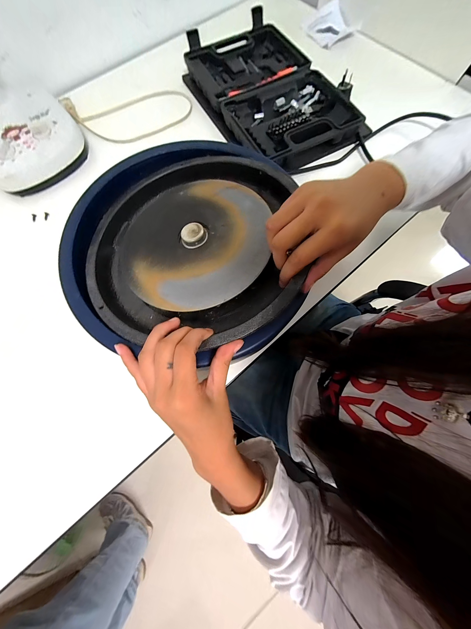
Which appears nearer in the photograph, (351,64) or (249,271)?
(249,271)

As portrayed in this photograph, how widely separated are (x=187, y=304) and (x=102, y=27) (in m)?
0.72

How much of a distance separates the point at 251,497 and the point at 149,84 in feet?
2.67

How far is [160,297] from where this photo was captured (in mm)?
214

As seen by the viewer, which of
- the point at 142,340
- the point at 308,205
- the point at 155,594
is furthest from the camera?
the point at 155,594

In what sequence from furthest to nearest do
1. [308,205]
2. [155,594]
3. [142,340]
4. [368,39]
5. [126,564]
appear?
[155,594] → [126,564] → [368,39] → [142,340] → [308,205]

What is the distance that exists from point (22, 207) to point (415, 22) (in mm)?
881

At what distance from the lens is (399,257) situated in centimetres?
51.9

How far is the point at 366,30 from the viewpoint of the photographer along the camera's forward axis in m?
0.46

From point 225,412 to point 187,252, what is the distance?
17.0 centimetres

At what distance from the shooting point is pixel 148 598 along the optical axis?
31.71 inches

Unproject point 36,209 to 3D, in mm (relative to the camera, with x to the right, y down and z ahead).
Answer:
(-349, -184, 357)

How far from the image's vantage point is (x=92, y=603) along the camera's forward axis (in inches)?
19.70

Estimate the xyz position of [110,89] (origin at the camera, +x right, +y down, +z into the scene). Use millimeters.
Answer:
(-300, -540, 488)

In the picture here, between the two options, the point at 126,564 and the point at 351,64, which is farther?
the point at 126,564

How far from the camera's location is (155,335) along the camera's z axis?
184 mm

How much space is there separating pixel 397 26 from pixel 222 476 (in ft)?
2.95

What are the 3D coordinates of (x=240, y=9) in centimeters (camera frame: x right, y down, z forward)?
(1.1, -77.1, 51.5)

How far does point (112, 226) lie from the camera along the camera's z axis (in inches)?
11.17

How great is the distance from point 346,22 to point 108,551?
1553mm

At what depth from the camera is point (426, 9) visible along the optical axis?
41.3 cm

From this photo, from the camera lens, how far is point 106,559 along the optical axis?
595 mm

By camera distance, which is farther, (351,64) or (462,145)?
(351,64)
